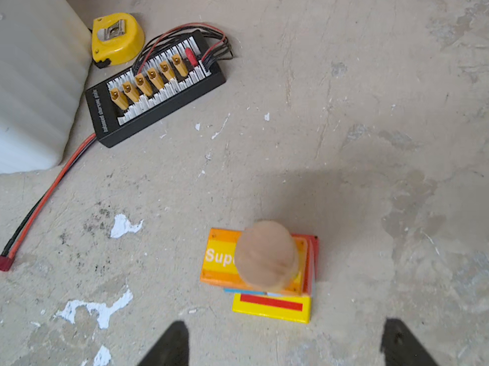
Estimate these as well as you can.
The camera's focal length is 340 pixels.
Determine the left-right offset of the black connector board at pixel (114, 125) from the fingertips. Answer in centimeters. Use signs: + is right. -16.6
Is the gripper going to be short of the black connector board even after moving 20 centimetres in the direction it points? Yes.
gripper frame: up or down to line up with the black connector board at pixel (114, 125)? down
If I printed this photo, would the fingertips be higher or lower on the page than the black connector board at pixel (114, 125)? Lower.
